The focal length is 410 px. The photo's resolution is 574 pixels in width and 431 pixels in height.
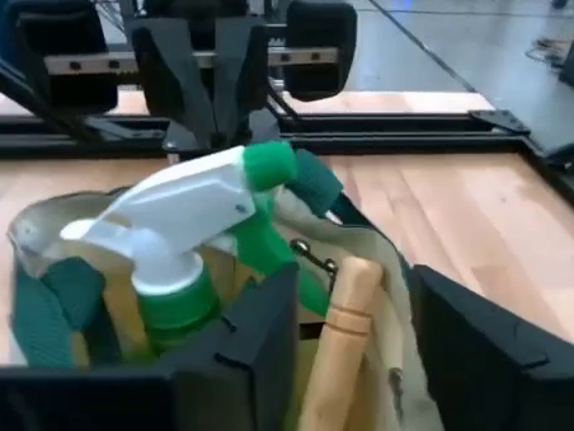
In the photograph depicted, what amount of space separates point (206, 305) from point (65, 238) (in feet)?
0.185

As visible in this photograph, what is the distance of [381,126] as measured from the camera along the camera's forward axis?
51.5 centimetres

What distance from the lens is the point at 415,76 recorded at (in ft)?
9.785

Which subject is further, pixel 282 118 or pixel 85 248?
pixel 282 118

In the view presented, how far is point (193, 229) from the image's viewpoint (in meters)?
0.147

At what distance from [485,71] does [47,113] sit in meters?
3.492

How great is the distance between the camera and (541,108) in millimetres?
2676

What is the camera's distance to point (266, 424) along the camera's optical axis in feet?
0.234

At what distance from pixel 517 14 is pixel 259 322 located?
5.878 m

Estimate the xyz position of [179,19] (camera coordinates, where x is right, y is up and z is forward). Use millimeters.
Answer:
(-58, 107, 229)

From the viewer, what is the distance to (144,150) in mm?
465

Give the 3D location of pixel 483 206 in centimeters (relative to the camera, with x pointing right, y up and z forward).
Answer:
(20.3, 0.9, 40.9)

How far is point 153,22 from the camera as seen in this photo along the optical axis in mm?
223

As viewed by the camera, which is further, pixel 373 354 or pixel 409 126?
pixel 409 126

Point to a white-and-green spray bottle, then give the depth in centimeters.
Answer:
(189, 209), 14.3 centimeters

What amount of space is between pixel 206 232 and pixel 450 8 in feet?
18.066

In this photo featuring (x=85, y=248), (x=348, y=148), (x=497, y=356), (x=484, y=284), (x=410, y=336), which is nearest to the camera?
(x=497, y=356)

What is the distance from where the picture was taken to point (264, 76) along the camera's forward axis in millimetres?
229
